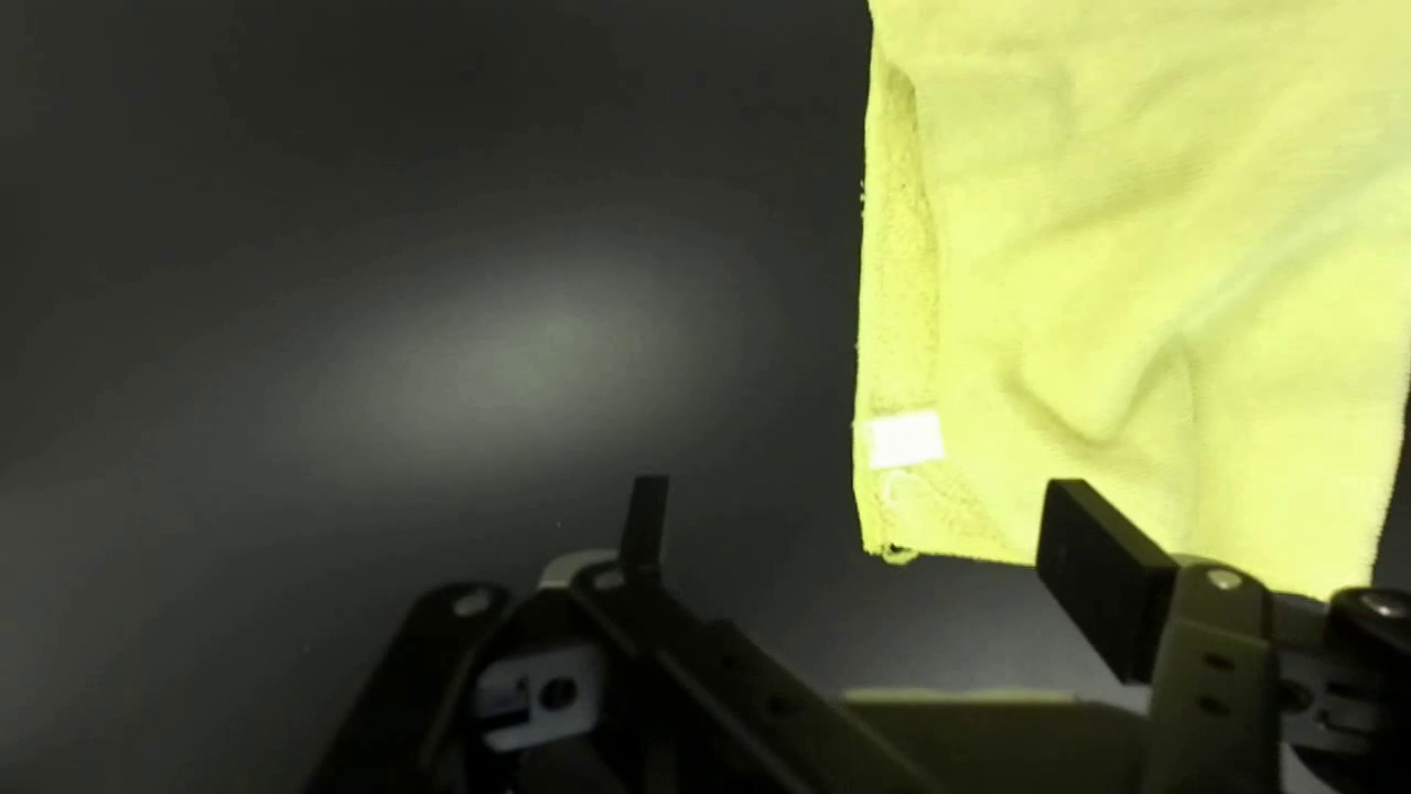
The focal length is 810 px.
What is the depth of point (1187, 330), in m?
0.259
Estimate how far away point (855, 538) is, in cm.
32.2
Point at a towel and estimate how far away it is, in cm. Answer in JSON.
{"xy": [1214, 221], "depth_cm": 24.9}
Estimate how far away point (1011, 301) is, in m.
0.288
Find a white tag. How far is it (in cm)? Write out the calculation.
Position in the image: (905, 440)
Edges: (866, 445), (940, 434)
Apparent size = √((940 - 866)² + (445 - 434)²) = 75 px
True size ≈ 2.8 cm
Distance = focal length · true size / apparent size = 810 · 2.8 / 75 = 30.2 cm
